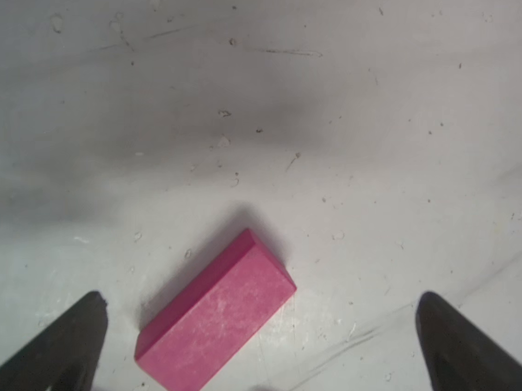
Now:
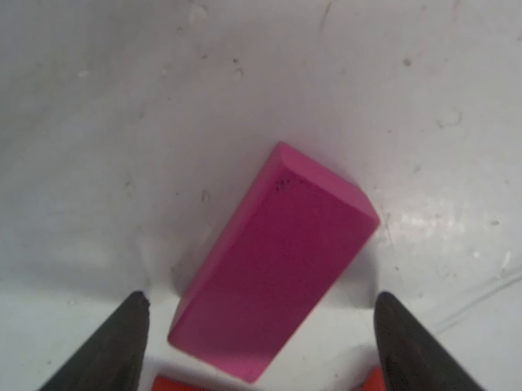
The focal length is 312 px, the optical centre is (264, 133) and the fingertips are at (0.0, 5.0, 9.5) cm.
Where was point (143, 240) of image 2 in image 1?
[130, 277]
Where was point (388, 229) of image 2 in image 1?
[294, 297]
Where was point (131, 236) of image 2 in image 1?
[122, 273]
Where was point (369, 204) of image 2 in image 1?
[290, 277]
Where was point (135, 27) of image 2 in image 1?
[185, 138]
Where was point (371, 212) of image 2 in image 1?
[291, 282]
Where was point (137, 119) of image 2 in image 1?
[162, 191]
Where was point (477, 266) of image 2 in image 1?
[337, 331]
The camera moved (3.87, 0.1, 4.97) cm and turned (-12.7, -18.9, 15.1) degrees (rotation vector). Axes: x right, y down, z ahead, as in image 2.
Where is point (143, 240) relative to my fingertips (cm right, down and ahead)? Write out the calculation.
In image 1: (130, 277)
Lens distortion: small
Corrected for the turn = (130, 277) rotated by (12.7, 18.9, -15.1) degrees = (272, 207)
Parallax in x = 272 − 143 = 129 px
Pixels from centre = 272 − 264 = 8 px
Depth = (focal length × move right − pixels from centre × move ahead) / parallax = (312 × 3.87 − 8 × 4.97) / 129 = (1207.44 − 39.76) / 129 = 1167.68 / 129 = 9.1 cm
Right of the camera ≈ -3.5 cm
Down from the camera ≈ 2.9 cm
Offset = (right, down, depth) − fingertips = (-3.5, 2.9, 9.1) − (0.0, 5.0, 9.5) = (-3.5, -2.1, -0.4) cm
Between the fingers? no
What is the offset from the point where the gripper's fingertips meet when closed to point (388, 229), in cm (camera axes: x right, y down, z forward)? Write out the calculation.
In image 1: (294, 297)
Lens distortion: small, but non-square pixels can throw off triangulation
Depth by eye ≈ 9.1 cm
Right of the camera ≈ 3.6 cm
Down from the camera ≈ 2.6 cm
Offset = (right, down, depth) − fingertips = (3.6, 2.6, 9.1) − (0.0, 5.0, 9.5) = (3.6, -2.4, -0.4) cm
Between the fingers? no
